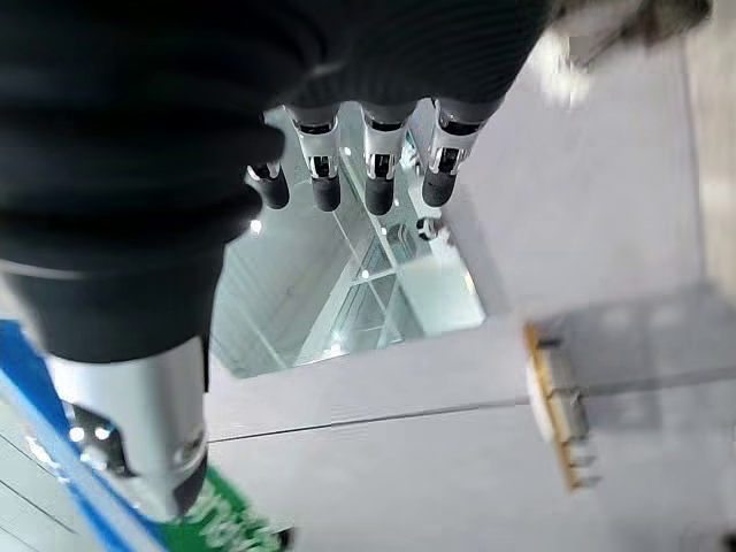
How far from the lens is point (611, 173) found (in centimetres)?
48.9

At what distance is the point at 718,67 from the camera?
0.338 meters

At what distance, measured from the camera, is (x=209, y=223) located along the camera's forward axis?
0.060 m

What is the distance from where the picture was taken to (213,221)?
0.199 feet

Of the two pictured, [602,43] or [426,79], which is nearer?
[426,79]

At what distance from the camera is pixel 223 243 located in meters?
0.066

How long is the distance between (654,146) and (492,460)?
2.373 feet

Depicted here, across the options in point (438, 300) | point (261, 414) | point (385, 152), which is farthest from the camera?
point (261, 414)

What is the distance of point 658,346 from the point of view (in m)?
0.602

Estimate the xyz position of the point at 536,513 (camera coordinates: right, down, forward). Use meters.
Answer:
(0.477, 0.568, 0.936)

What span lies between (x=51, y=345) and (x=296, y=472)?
1.289 meters

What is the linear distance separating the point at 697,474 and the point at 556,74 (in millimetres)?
823

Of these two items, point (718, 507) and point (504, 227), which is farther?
point (718, 507)

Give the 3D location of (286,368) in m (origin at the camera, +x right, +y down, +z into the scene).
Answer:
(-0.166, 0.196, 0.938)

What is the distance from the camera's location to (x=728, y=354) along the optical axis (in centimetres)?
57.1

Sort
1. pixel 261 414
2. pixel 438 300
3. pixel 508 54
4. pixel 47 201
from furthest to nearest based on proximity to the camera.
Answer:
pixel 261 414 → pixel 438 300 → pixel 508 54 → pixel 47 201

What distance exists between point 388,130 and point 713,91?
0.431 meters

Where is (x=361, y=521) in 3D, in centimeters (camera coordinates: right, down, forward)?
(3.7, 79.0, 125.7)

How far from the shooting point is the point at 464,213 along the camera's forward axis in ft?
1.909

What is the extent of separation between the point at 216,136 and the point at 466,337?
2.355 ft

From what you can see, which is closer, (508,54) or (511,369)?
(508,54)

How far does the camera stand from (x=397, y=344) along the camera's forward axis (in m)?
0.787

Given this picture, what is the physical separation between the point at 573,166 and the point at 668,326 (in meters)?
0.313
